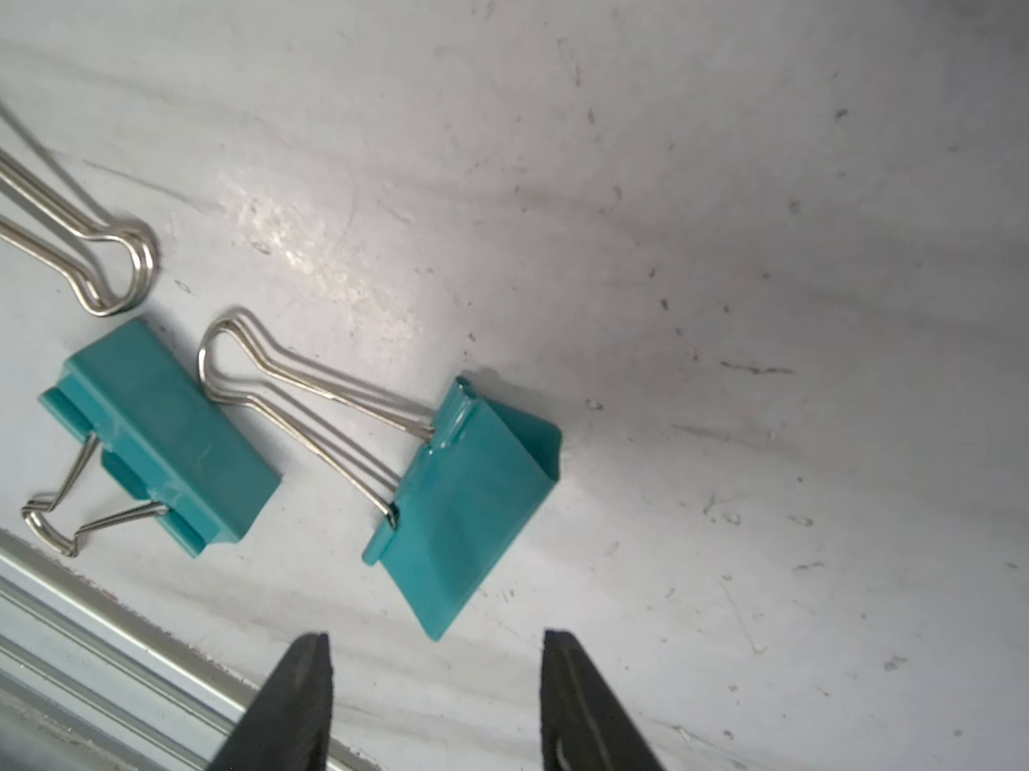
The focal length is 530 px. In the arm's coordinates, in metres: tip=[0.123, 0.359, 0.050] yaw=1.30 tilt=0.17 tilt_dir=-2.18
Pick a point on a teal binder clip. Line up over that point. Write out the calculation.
Teal binder clip: pixel (483, 473)
Going straight down, the gripper lands at: (456, 574)
Error right in the image ≈ 0.005 m
Error up in the image ≈ 0.022 m
Image right, in the arm's axes = (cos(yaw), sin(yaw)) = (cos(1.30), sin(1.30)) = (0.267, 0.964)
Image up, in the arm's axes = (-sin(yaw), cos(yaw)) = (-0.964, 0.267)
Move = error right × image right + error up × image up = 0.005 × (0.267, 0.964) + 0.022 × (-0.964, 0.267) = (-0.020, 0.011) m
Goal = tip + move = (0.123, 0.359) + (-0.020, 0.011) = (0.103, 0.370) m
Length of the move = √((-0.020)² + 0.011²) = 0.023 m
Lined up to begin with (within 0.02 m)? 0.023 ≥ 0.02, so no
